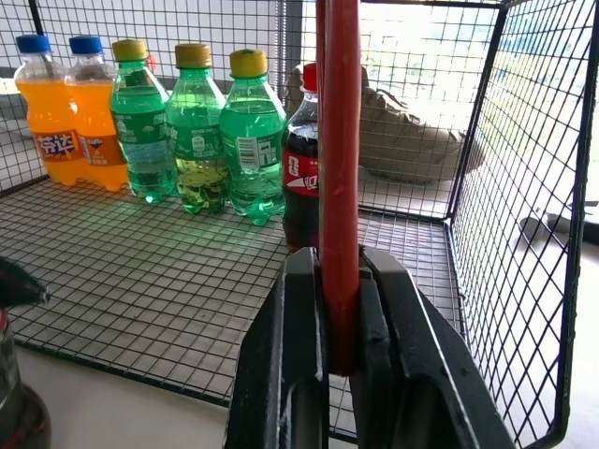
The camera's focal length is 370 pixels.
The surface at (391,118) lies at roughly 18.3 inches from the camera.
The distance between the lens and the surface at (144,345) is 9.2 inches.
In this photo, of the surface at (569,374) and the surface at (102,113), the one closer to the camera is the surface at (569,374).
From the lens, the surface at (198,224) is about 14.6 inches away.
